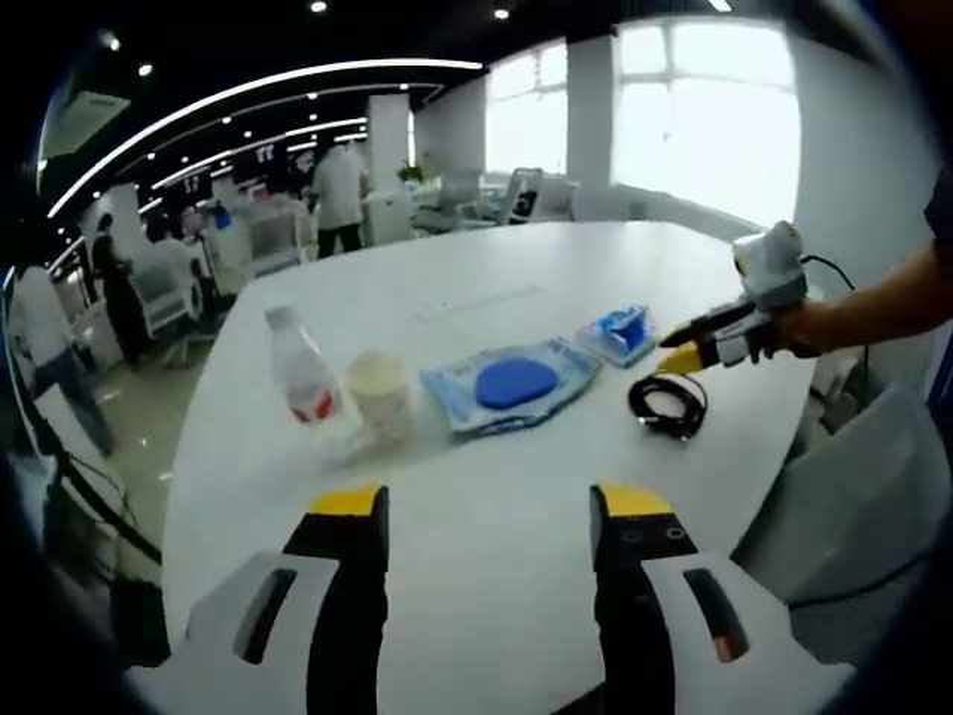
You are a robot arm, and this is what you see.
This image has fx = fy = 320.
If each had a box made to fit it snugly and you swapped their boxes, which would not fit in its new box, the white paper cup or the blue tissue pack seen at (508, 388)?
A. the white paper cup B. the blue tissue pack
B.
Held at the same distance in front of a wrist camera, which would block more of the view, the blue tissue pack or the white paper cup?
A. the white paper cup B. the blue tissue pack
B.
